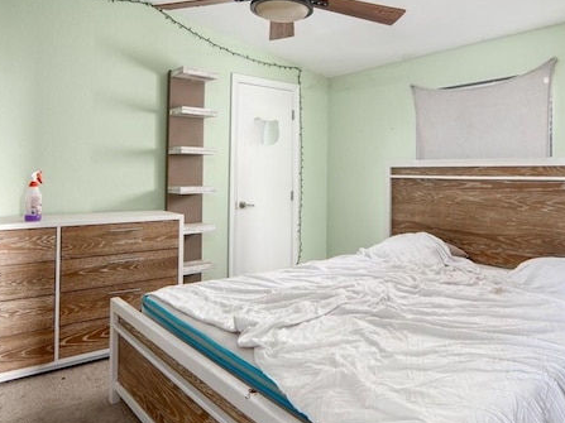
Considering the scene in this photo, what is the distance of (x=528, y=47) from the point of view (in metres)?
2.89

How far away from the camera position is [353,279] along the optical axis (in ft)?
8.26

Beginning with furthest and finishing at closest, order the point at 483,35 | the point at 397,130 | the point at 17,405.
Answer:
1. the point at 397,130
2. the point at 483,35
3. the point at 17,405

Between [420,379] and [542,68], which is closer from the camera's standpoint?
[420,379]

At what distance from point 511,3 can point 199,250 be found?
2930 mm

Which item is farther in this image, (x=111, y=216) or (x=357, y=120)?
(x=357, y=120)

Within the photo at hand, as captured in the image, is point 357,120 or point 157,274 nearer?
point 157,274

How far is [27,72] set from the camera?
10.2 feet

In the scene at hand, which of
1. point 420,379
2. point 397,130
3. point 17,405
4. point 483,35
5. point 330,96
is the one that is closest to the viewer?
point 420,379

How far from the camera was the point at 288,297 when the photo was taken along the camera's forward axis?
2116 mm

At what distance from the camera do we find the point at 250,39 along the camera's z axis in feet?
13.0

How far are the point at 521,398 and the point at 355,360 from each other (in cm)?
50

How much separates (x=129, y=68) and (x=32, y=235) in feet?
4.84

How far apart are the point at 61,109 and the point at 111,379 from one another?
1.90 metres

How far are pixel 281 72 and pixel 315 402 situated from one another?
3618 mm

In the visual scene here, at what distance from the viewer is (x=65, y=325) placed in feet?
9.41

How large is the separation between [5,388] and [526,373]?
272 centimetres

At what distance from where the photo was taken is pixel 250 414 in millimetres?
1332

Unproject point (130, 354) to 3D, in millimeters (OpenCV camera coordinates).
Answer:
(-734, 700, 2237)

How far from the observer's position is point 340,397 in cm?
120

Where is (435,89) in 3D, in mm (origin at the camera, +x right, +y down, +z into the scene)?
(1243, -994, 3475)

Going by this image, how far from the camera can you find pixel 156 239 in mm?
3172

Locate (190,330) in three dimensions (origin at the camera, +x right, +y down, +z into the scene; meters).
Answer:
(-0.38, 0.50, 1.88)
